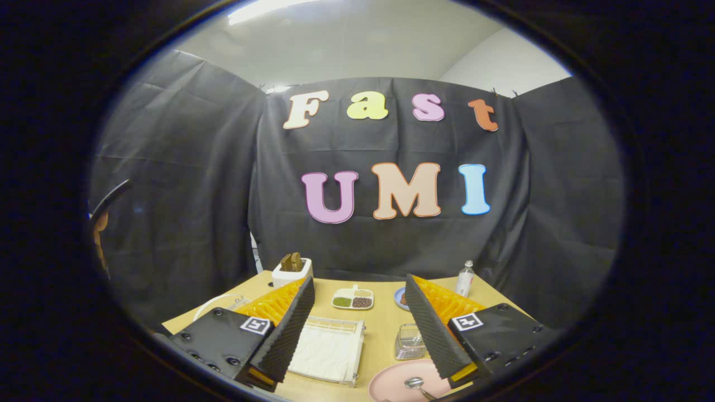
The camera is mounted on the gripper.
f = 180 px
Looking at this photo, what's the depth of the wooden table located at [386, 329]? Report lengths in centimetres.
Roughly 45.4 cm.

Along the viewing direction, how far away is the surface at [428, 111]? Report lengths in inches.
Roughly 34.5 in.

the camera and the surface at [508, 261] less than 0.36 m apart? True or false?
False.

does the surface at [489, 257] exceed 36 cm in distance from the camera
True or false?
True.

